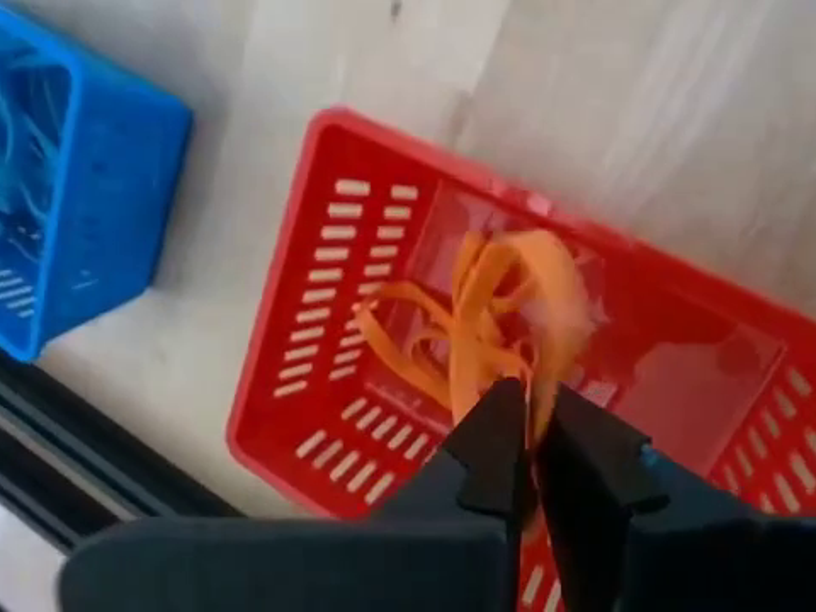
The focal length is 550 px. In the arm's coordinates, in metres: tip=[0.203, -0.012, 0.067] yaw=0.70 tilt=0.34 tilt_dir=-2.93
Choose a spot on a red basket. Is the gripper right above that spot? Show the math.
Red basket: pixel (789, 413)
Spot straight below the gripper: (574, 324)
Offset right in the picture: about 0.061 m
Offset up in the picture: about -0.016 m
Picture right, in the arm's axes = (cos(yaw), sin(yaw)) = (cos(0.70), sin(0.70)) = (0.765, 0.644)
Picture up, in the arm's axes = (-sin(yaw), cos(yaw)) = (-0.644, 0.765)
Move = offset right * picture right + offset up * picture up = 0.061 * (0.765, 0.644) + (-0.016) * (-0.644, 0.765) = (0.057, 0.027) m
New position = tip + move = (0.203, -0.012) + (0.057, 0.027) = (0.260, 0.015) m
Distance to move = sqrt(0.057^2 + 0.027^2) = 0.063 m
Lined up (within 0.02 m)? 0.063 >= 0.02, so no
